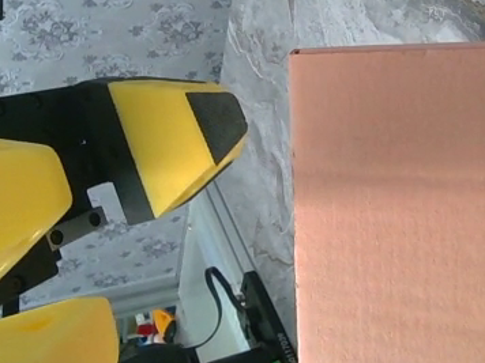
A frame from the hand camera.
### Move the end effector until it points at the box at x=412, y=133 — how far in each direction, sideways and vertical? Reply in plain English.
To point right at the box, I need to shift 0.016 meters to the right and 0.028 meters up.

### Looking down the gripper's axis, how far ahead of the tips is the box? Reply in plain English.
The fingertips would draw even with the box after a forward move of 0.015 meters.

